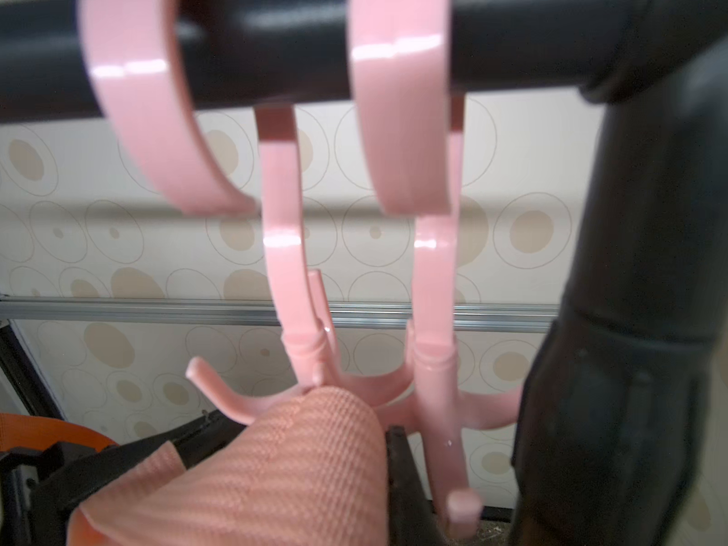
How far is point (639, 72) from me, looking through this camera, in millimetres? 43 mm
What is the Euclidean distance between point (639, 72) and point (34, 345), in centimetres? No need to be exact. 99 cm
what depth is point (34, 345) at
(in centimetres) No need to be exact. 69 cm
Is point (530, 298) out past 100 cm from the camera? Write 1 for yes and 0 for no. 0
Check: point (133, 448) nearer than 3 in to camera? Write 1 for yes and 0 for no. 0
